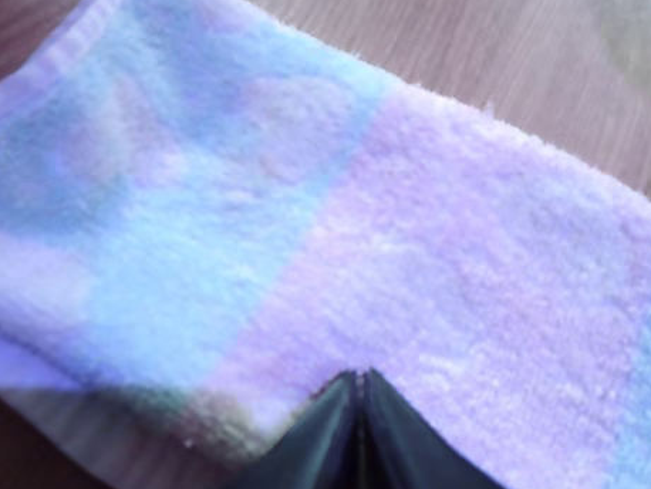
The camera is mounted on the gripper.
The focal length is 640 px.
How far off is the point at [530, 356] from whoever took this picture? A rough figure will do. Roughly 0.14 m.
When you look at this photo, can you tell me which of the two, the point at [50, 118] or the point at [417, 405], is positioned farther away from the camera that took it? The farther one is the point at [50, 118].
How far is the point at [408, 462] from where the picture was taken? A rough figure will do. 0.09 m or so.
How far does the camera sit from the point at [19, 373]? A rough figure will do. Approximately 0.13 m.
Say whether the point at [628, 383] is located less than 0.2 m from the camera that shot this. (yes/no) Yes
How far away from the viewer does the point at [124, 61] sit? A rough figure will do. The depth is 0.18 m.
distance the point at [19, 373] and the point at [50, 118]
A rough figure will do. Roughly 0.07 m.
